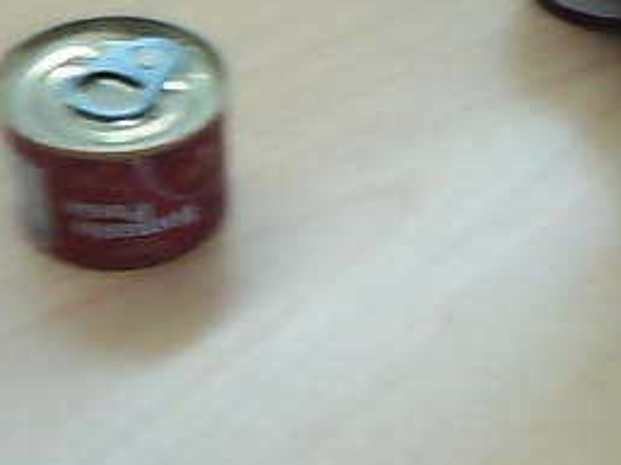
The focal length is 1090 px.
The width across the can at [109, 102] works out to 4.7 cm.
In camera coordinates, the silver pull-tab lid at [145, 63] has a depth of 25.8 cm.
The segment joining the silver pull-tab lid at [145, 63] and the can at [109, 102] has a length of 1.6 cm.
